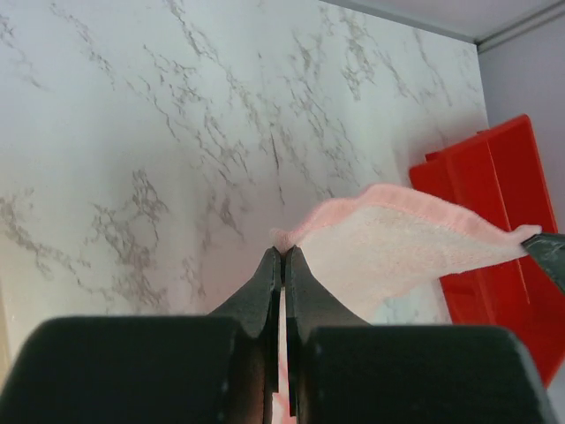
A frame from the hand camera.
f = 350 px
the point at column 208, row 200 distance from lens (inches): 14
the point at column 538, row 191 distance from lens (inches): 25
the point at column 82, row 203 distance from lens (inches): 12
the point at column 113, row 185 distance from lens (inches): 12
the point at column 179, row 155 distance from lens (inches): 14
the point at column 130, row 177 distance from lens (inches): 13
